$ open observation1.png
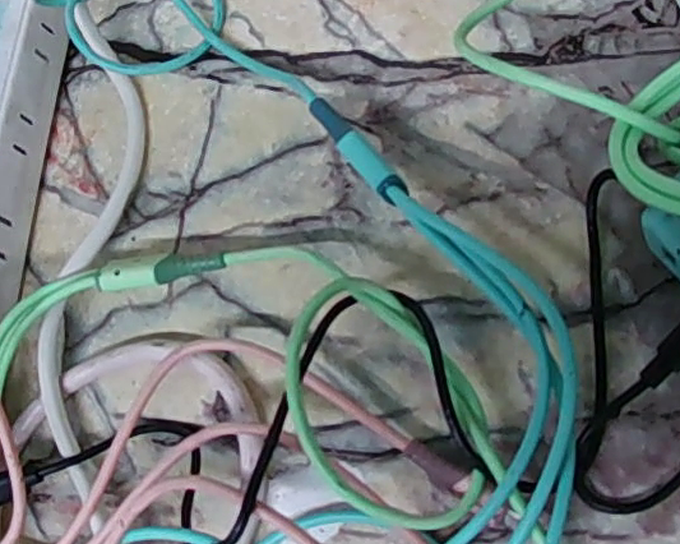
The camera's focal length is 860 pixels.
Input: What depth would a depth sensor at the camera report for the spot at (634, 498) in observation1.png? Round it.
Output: 20 centimeters
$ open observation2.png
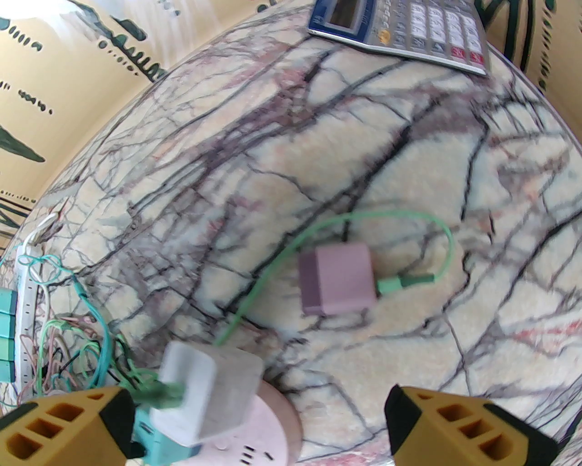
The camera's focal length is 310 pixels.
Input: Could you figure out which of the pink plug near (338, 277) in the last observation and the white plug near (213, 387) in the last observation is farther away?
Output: The pink plug
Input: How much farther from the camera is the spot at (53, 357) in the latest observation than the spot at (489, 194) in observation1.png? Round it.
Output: 9 centimeters
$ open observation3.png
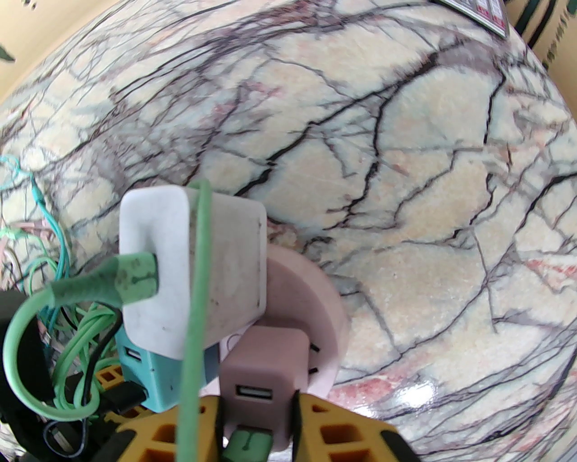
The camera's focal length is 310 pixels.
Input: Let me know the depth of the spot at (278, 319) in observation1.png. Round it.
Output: 26 centimeters
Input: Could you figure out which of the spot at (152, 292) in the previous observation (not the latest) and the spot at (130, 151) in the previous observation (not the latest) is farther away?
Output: The spot at (130, 151) in the previous observation (not the latest)
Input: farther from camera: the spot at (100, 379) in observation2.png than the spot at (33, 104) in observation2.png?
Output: No
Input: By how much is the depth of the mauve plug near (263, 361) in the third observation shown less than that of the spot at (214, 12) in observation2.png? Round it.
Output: 27 centimeters
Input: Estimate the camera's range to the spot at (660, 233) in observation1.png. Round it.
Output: 20 centimeters
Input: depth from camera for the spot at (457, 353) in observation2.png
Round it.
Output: 15 centimeters
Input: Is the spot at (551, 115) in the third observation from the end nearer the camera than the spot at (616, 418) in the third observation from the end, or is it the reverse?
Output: The spot at (616, 418) in the third observation from the end
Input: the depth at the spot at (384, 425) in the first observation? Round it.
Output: 23 centimeters
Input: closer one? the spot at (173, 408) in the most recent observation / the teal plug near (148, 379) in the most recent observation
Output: The spot at (173, 408) in the most recent observation
